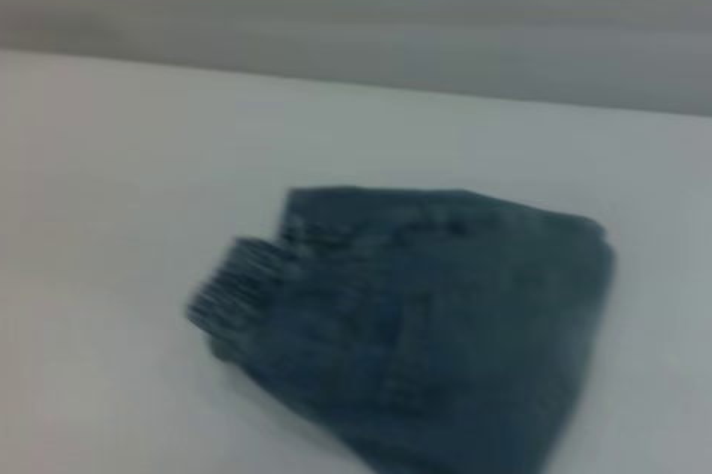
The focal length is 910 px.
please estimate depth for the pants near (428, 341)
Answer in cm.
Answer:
62.8 centimeters
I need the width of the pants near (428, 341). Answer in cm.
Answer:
27.9 centimeters
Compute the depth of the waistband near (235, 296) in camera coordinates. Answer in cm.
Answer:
65.1 centimeters
